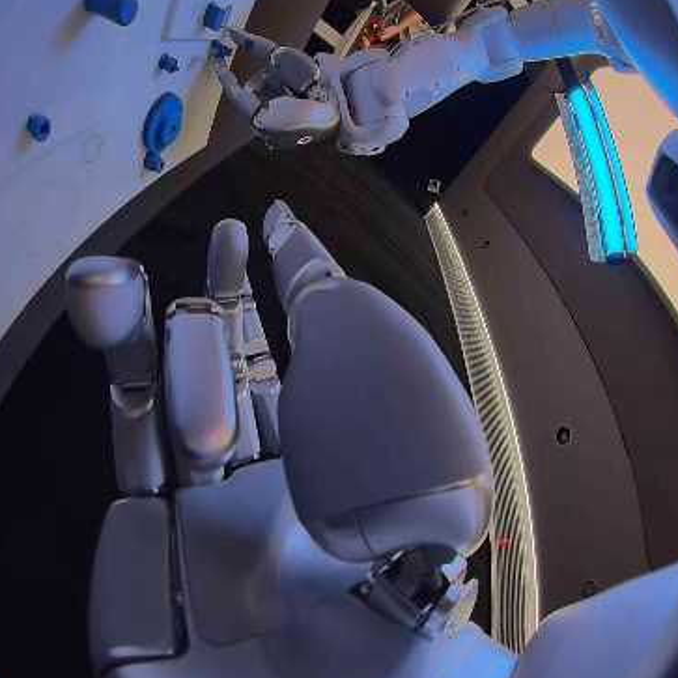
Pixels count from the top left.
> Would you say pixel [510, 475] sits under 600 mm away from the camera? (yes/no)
No.
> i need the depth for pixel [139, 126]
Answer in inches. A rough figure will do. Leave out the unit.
7
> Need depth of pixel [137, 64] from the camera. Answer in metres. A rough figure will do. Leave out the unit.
0.12
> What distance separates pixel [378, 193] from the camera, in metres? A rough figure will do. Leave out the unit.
2.11
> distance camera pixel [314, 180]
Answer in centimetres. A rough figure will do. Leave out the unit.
146
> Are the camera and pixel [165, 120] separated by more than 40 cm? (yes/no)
No.
